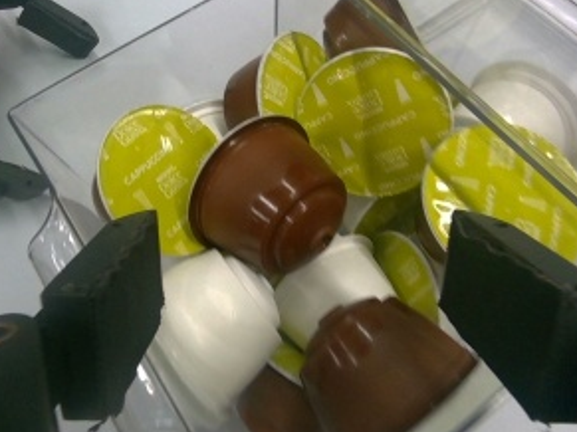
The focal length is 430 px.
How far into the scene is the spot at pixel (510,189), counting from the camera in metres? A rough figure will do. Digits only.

0.14

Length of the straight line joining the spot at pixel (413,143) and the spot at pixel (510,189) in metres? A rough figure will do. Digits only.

0.03

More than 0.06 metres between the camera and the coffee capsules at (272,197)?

Yes

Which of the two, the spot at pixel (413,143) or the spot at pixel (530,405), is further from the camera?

spot at pixel (413,143)

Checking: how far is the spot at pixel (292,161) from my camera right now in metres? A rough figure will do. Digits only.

0.13

